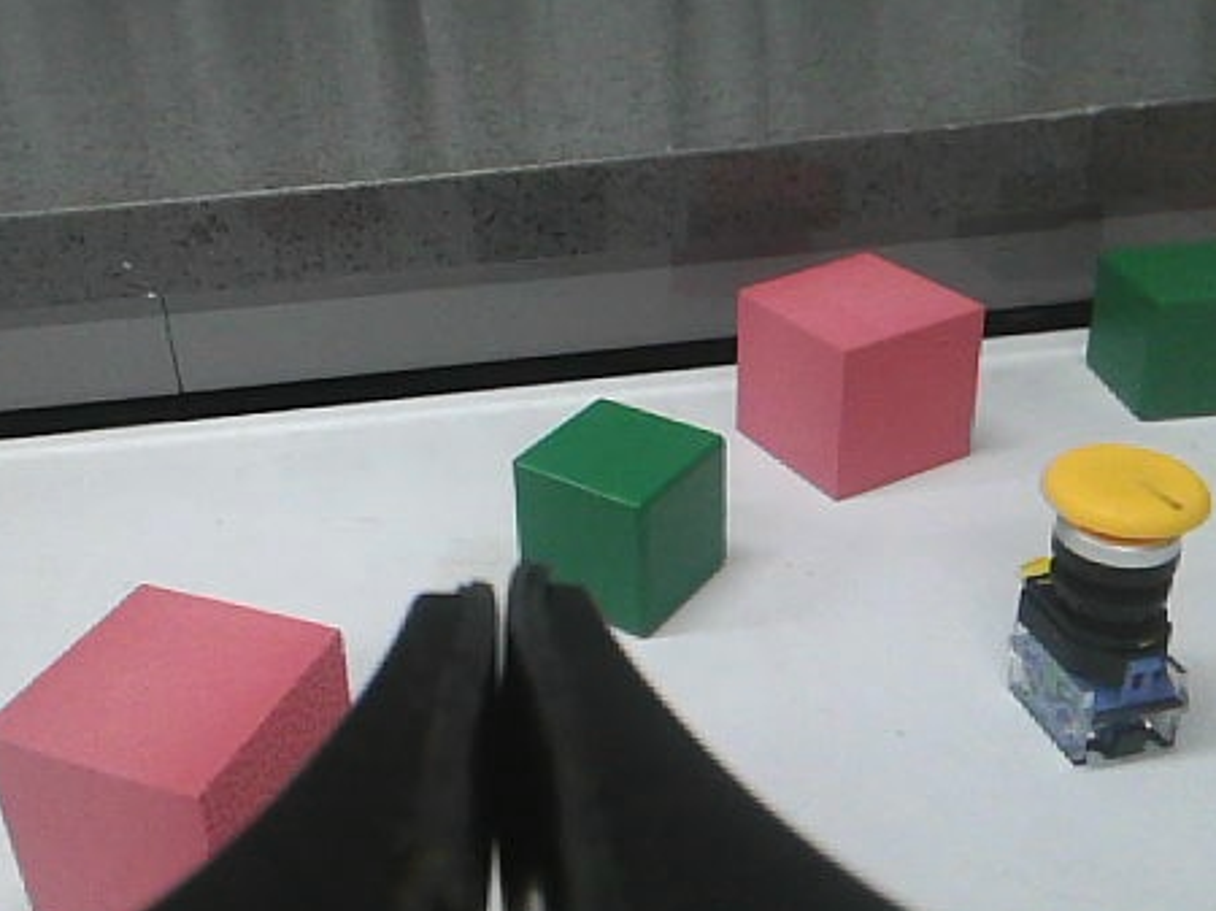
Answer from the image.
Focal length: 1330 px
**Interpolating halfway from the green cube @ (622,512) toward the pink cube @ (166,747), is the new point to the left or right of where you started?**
Left.

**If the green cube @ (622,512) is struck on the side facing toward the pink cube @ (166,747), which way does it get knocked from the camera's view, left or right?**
Right.

